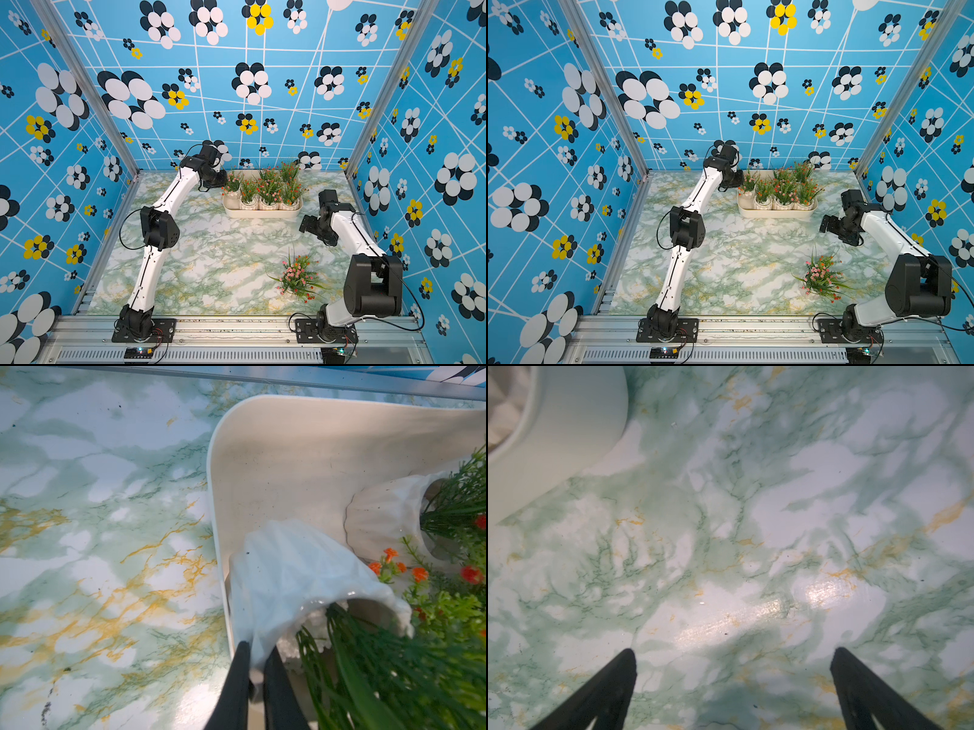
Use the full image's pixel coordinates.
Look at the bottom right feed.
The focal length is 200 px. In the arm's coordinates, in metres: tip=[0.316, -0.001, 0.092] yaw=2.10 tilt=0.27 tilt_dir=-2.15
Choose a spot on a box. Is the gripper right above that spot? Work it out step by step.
Box: pixel (568, 428)
Spot straight below the gripper: (739, 586)
Gap right in the picture: about -0.089 m
Gap up in the picture: about 0.102 m
Picture right, in the arm's axes = (cos(yaw), sin(yaw)) = (cos(2.10), sin(2.10)) = (-0.505, 0.863)
Picture up, in the arm's axes = (-sin(yaw), cos(yaw)) = (-0.863, -0.505)
Move = gap right * picture right + gap up * picture up = -0.089 * (-0.505, 0.863) + 0.102 * (-0.863, -0.505) = (-0.043, -0.128) m
Target = tip + move = (0.316, -0.001) + (-0.043, -0.128) = (0.273, -0.129) m
Distance to move = sqrt((-0.043)^2 + (-0.128)^2) = 0.135 m
Lined up (within 0.02 m)? 0.135 >= 0.02, so no
